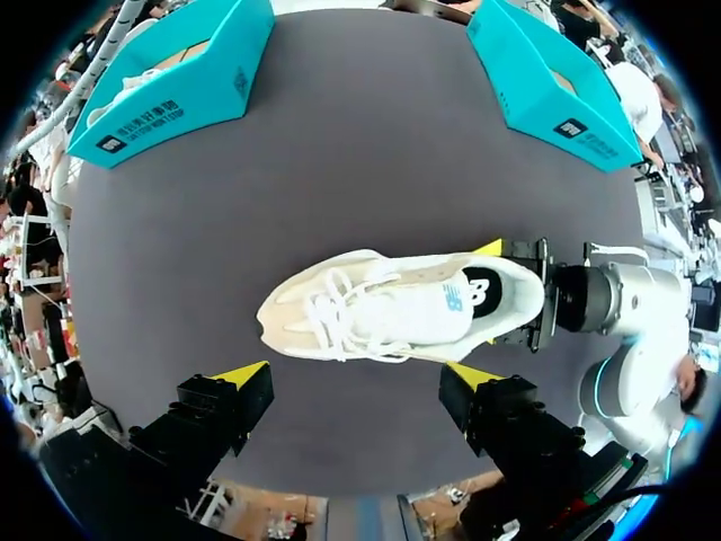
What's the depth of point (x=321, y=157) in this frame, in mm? 270 millimetres from the camera.
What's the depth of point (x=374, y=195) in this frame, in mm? 275 millimetres from the camera.
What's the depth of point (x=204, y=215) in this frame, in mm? 266 millimetres from the camera.
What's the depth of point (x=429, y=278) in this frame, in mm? 192 millimetres from the camera.
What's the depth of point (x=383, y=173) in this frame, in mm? 274 millimetres from the camera.
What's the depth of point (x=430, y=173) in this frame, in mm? 276 millimetres from the camera.
